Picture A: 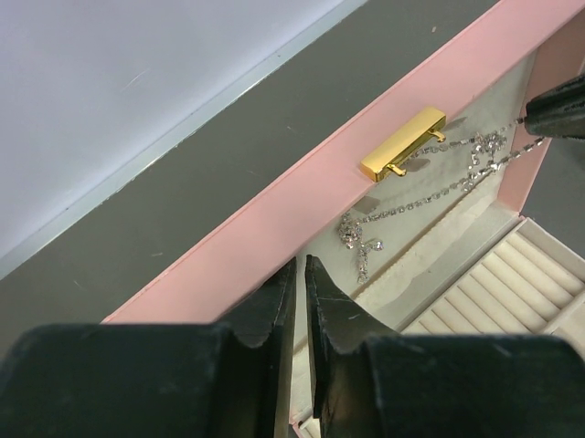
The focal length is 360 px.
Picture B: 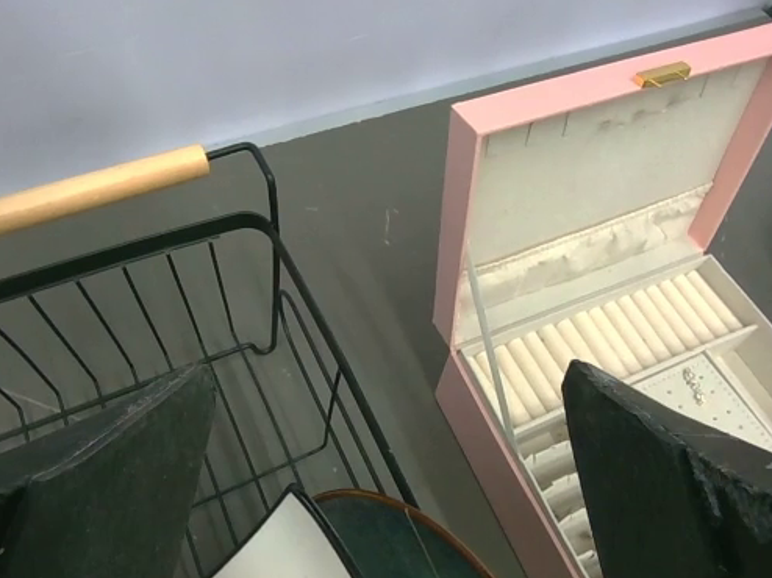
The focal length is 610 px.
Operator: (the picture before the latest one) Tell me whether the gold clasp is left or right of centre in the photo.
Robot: Right.
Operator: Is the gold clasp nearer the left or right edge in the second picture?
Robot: Right.
